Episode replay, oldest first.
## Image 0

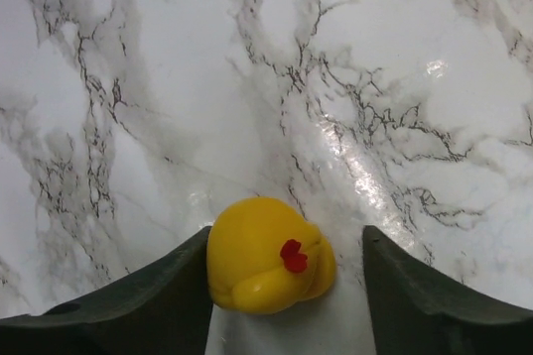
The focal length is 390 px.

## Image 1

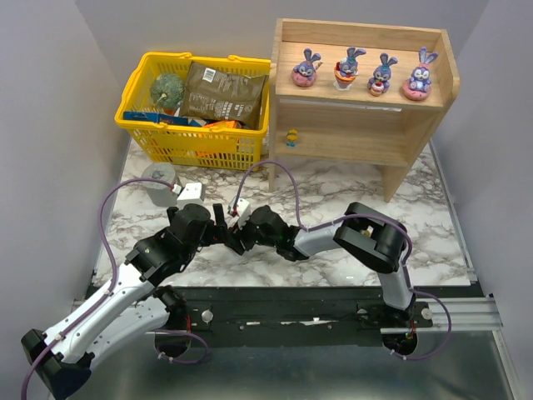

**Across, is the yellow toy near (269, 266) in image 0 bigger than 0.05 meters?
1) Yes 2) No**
2

